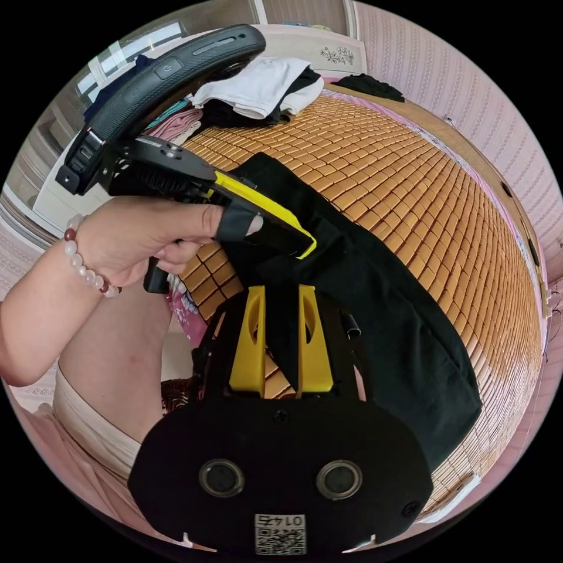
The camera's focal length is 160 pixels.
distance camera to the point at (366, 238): 18.0 centimetres
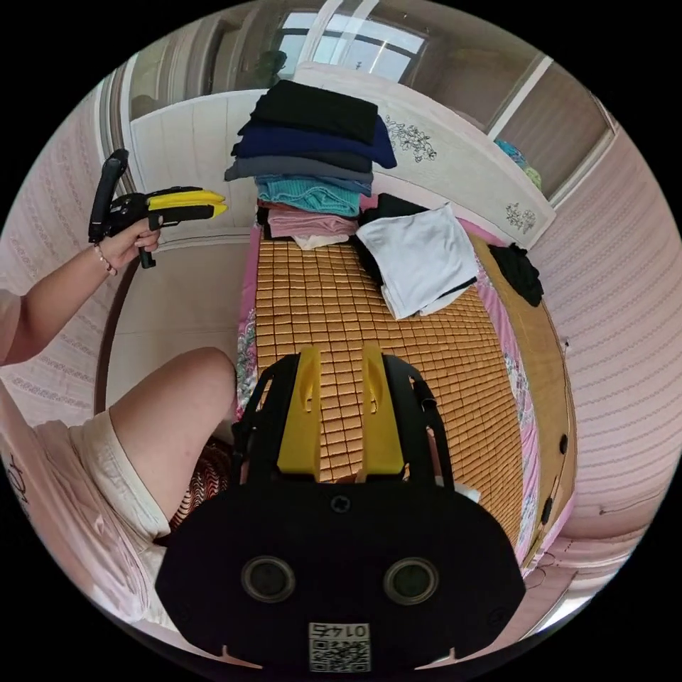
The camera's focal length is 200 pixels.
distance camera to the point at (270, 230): 43.6 centimetres
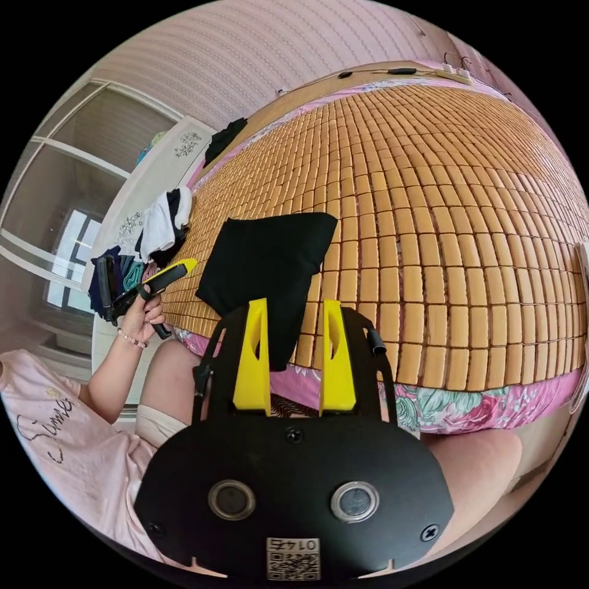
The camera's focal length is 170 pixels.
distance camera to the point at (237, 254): 31.1 centimetres
